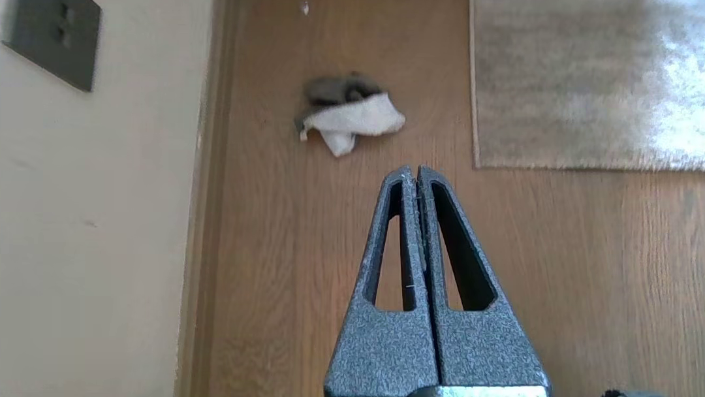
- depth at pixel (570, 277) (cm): 63.7
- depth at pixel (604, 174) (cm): 66.1
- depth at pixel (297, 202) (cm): 67.8
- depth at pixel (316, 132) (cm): 69.7
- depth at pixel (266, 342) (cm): 64.3
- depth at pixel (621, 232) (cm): 64.5
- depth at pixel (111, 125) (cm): 42.7
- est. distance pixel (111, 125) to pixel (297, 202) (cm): 30.1
